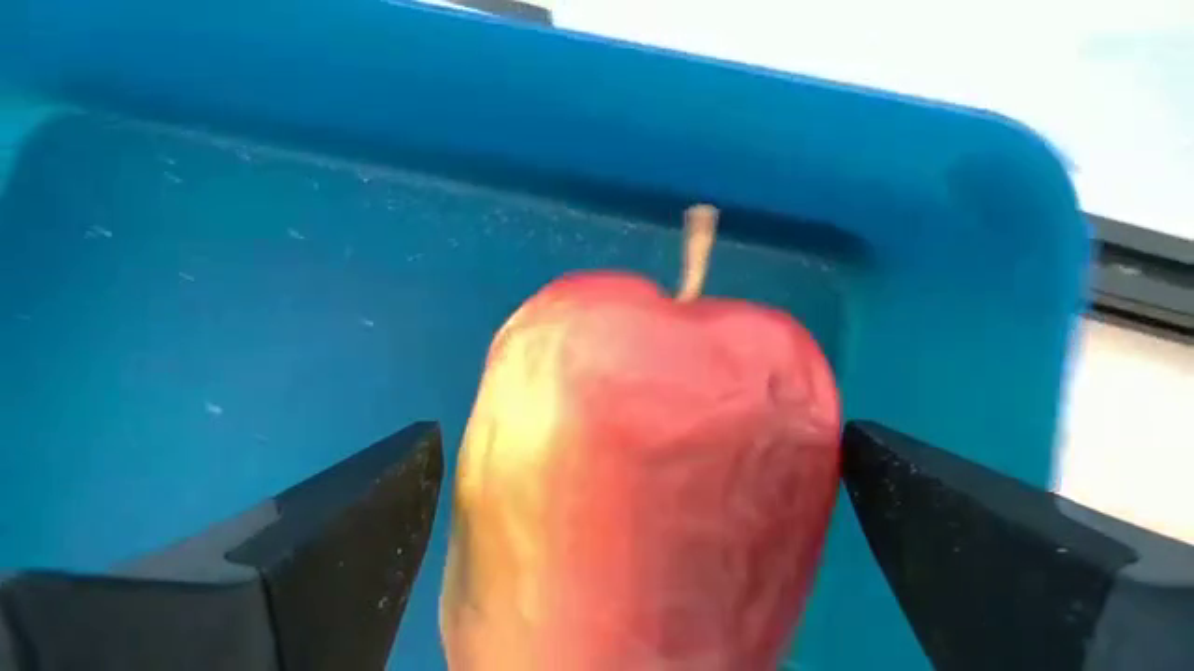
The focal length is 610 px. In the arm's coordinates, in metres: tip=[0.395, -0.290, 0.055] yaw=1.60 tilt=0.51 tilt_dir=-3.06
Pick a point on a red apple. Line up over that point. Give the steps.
Red apple: at (644, 466)
Where the gripper would land: (651, 441)
Offset right in the image ≈ -0.002 m
Offset up in the image ≈ -0.003 m
Image right, in the arm's axes = (cos(yaw), sin(yaw)) = (cos(1.60), sin(1.60)) = (-0.029, 1.000)
Image up, in the arm's axes = (-sin(yaw), cos(yaw)) = (-1.000, -0.029)
Move = offset right × image right + offset up × image up = -0.002 × (-0.029, 1.000) + (-0.003) × (-1.000, -0.029) = (0.003, -0.002) m
Goal = tip + move = (0.395, -0.290) + (0.003, -0.002) = (0.398, -0.292) m
Distance to move = √(0.003² + (-0.002)²) = 0.004 m
Lined up already (within 0.02 m)? 0.004 < 0.02, so yes
